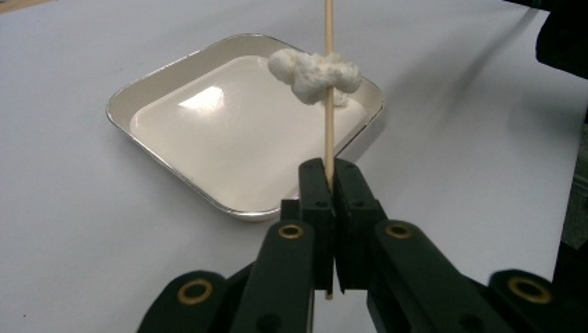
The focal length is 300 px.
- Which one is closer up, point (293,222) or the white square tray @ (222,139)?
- Point (293,222)
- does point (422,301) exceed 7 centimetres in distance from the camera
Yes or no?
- No
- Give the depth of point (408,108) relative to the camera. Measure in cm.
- 23.9 centimetres
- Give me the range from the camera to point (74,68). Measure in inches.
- 9.9 inches
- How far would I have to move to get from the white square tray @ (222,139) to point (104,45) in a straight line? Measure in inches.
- 7.0 inches
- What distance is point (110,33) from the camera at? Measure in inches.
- 11.5 inches
